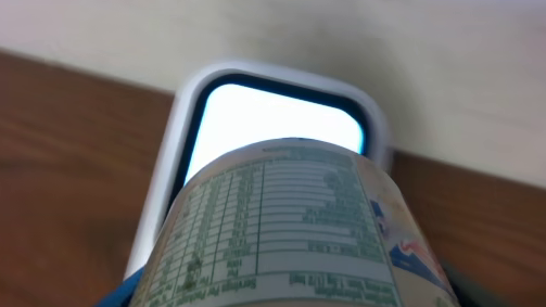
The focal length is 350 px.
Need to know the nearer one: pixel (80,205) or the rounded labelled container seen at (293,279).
the rounded labelled container seen at (293,279)
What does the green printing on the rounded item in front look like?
It looks like rows and columns of small text laid out in a table.
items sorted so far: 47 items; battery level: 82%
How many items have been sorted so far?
47 items
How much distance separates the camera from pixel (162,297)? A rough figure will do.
roughly 6 cm
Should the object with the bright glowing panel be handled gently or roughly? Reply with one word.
Gently
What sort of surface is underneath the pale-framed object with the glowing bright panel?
a brown wood-look surface
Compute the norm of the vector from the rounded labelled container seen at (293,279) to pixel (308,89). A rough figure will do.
roughly 10 cm
